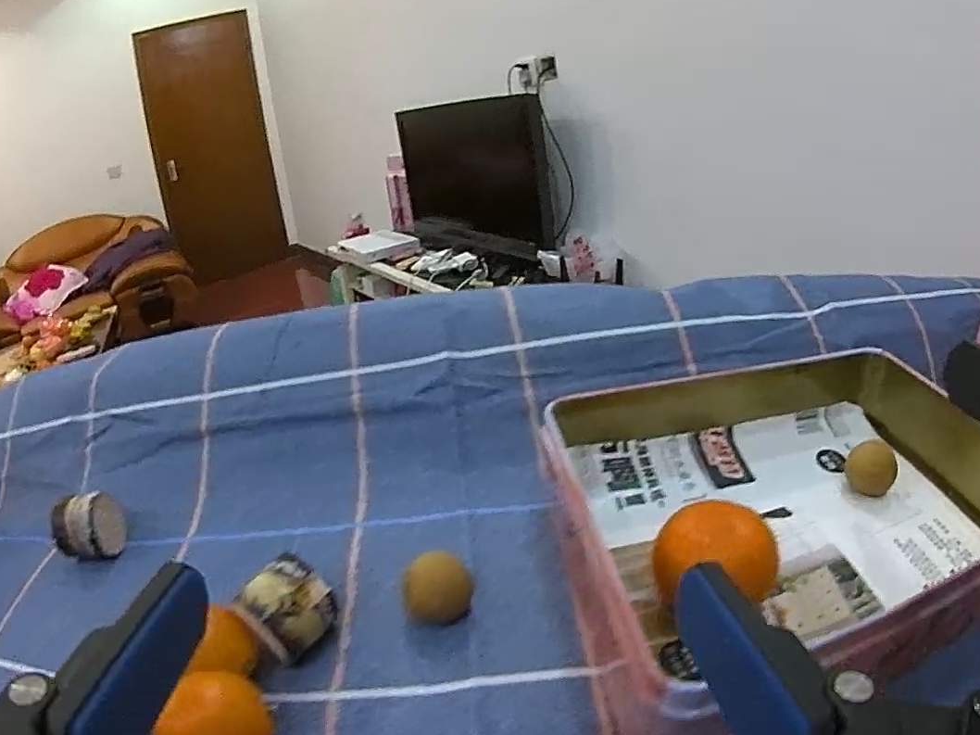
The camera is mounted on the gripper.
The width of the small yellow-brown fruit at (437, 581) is 2.6 centimeters.
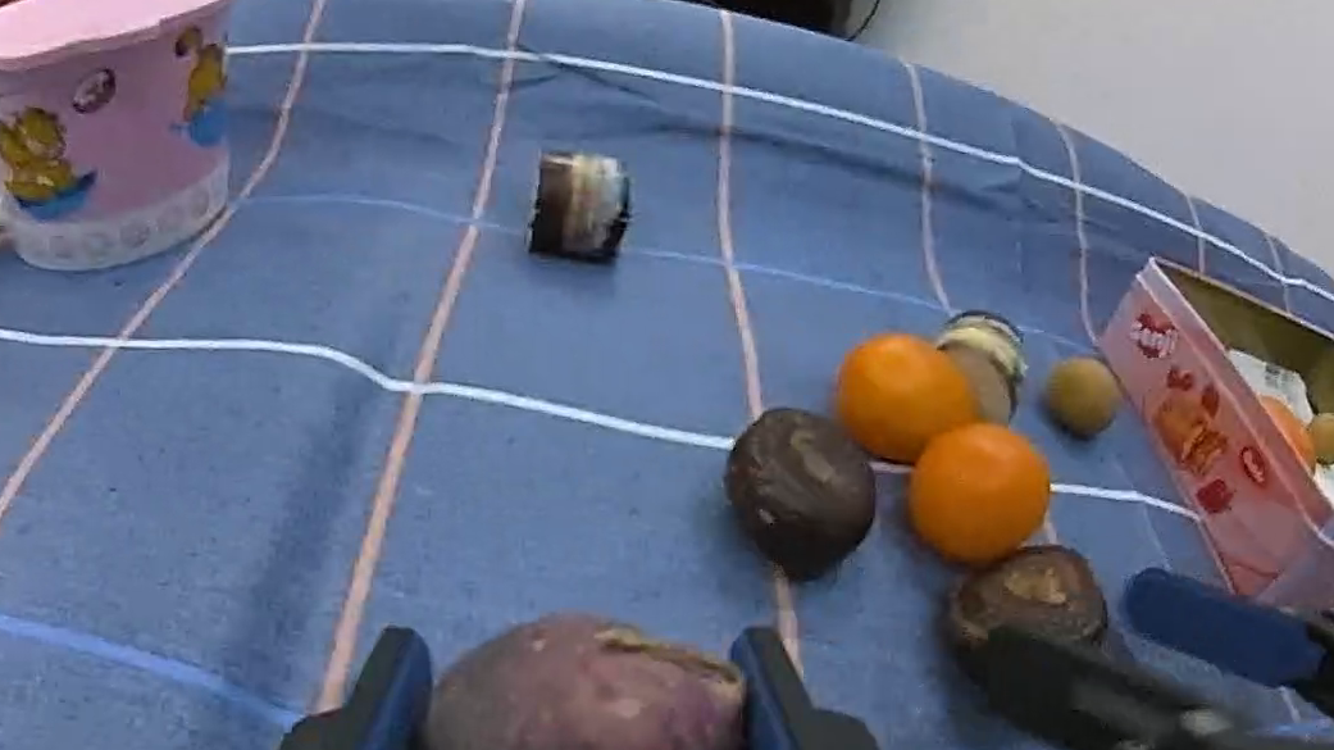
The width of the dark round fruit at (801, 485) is 3.6 centimeters.
